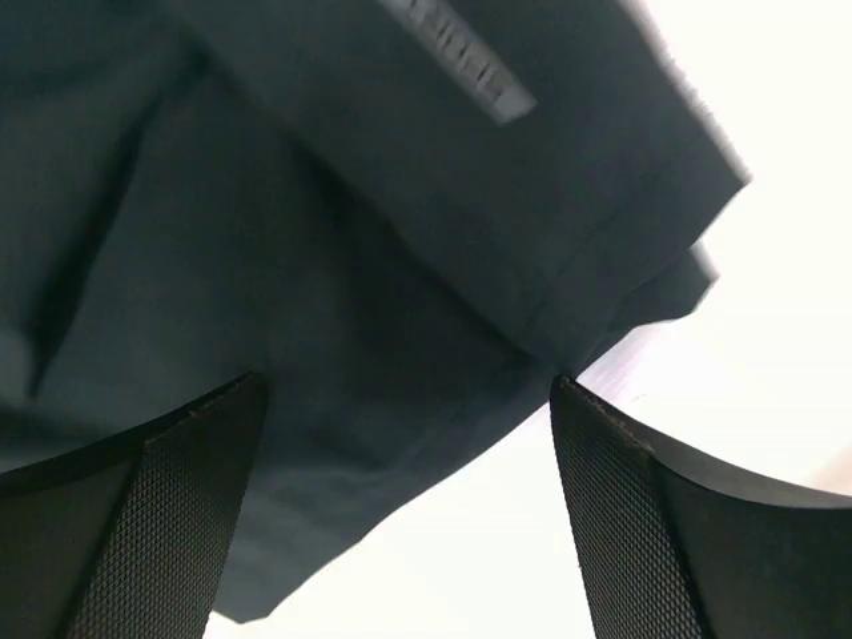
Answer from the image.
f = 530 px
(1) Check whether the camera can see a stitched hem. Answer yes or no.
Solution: yes
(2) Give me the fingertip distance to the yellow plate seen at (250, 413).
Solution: There isn't a yellow plate in this view.
